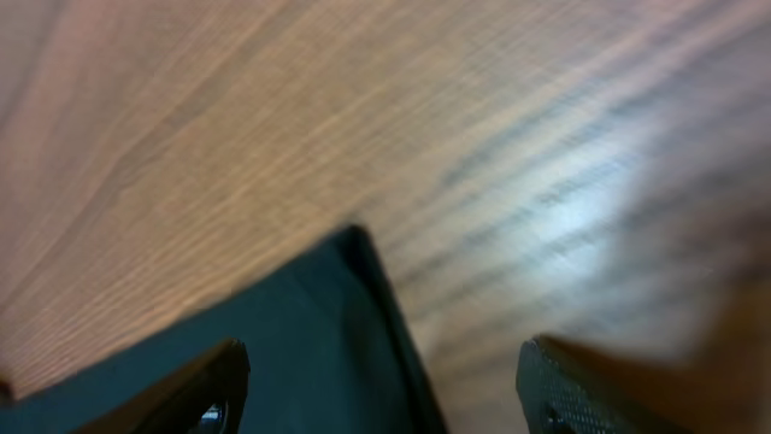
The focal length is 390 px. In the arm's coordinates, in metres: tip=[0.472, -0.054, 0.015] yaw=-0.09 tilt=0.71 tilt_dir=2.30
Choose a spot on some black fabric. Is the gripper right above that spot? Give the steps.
Black fabric: at (339, 381)
Going straight down, the gripper lands at: (426, 335)
Gap right in the picture ≈ -0.033 m
Gap up in the picture ≈ -0.021 m
Picture right, in the arm's axes = (cos(yaw), sin(yaw)) = (cos(-0.09), sin(-0.09)) = (0.996, -0.090)
Picture up, in the arm's axes = (-sin(yaw), cos(yaw)) = (0.090, 0.996)
Move = gap right × picture right + gap up × picture up = -0.033 × (0.996, -0.090) + (-0.021) × (0.090, 0.996) = (-0.035, -0.018) m
Target = tip + move = (0.472, -0.054) + (-0.035, -0.018) = (0.437, -0.072) m
Length of the move = √((-0.035)² + (-0.018)²) = 0.039 m
Lined up (within 0.02 m)? 0.039 ≥ 0.02, so no
